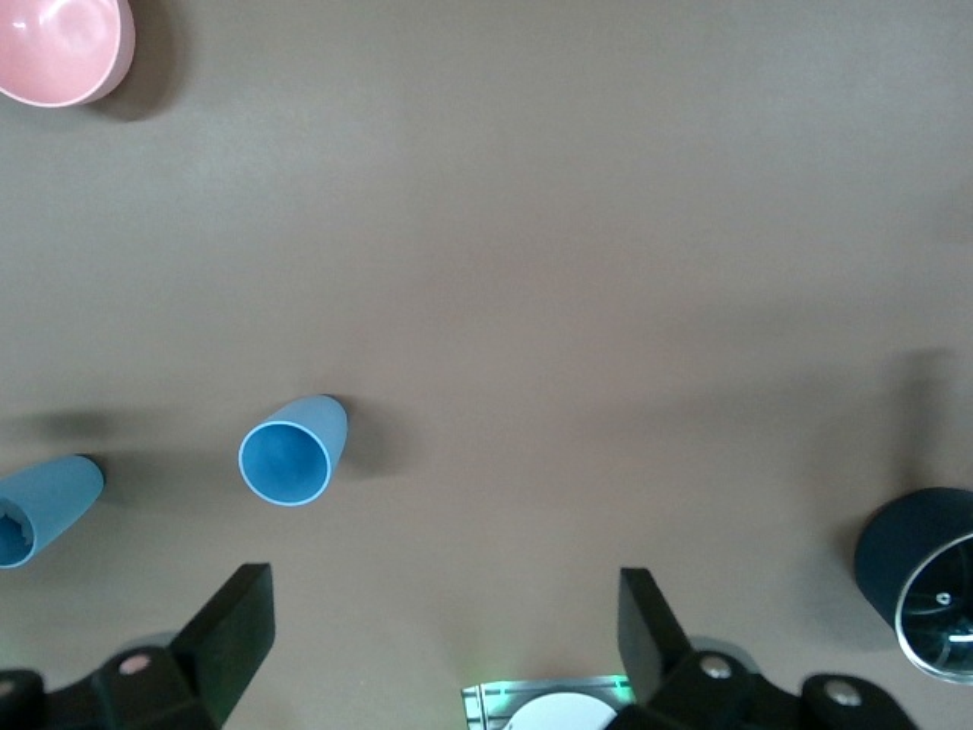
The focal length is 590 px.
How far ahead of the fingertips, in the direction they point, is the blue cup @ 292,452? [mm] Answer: Around 391 millimeters to go.
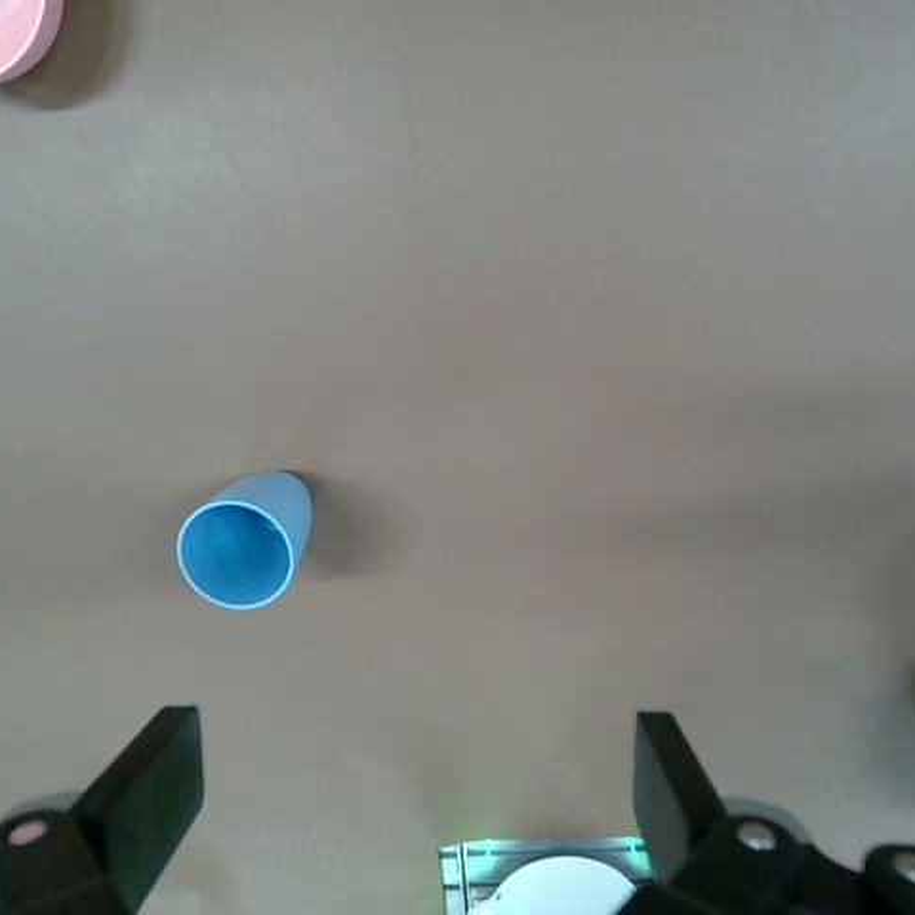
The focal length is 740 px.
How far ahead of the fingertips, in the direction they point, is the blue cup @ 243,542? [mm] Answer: Around 387 millimeters to go.
